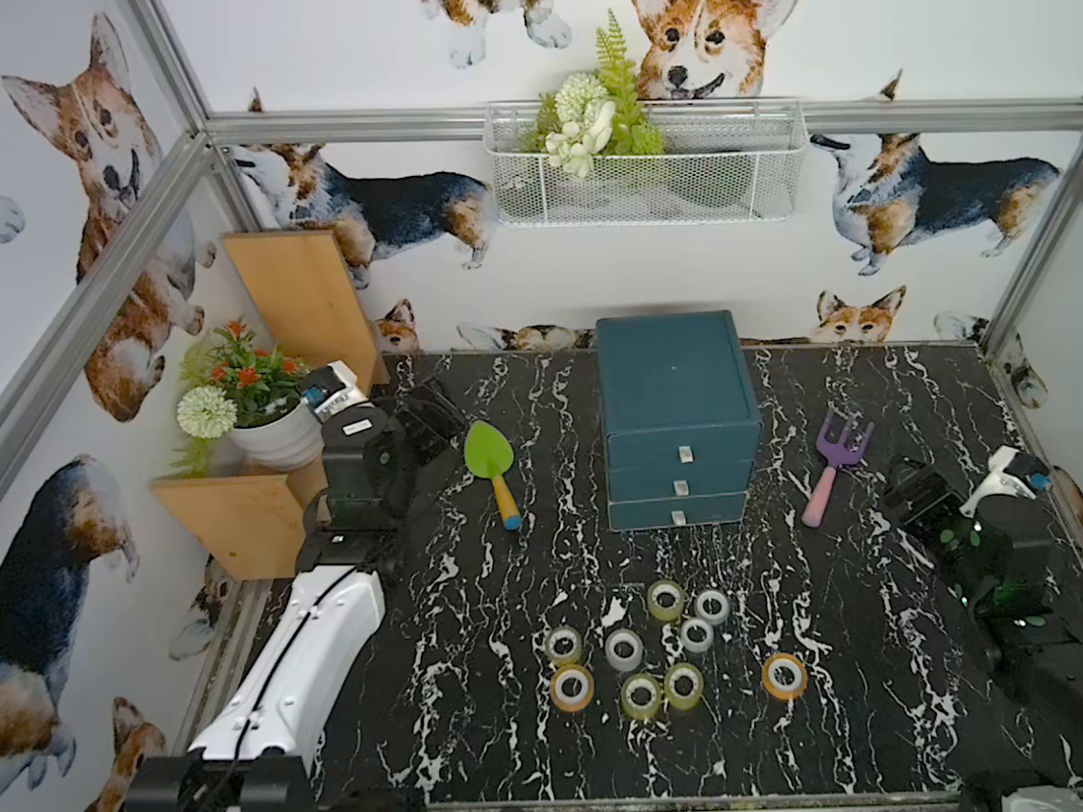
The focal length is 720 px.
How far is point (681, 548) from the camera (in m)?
0.999
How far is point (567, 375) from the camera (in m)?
1.216
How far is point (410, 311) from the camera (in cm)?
121.4
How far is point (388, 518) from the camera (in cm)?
64.0
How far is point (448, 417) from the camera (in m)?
0.778
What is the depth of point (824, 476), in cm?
106.4
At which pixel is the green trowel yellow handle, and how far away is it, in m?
(487, 453), 1.103 m
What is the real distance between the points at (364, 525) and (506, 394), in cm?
56.8
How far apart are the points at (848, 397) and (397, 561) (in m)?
0.805
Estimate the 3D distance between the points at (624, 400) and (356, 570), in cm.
39.2
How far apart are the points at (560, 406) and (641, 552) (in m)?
0.297
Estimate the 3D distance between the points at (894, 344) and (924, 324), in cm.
6.5
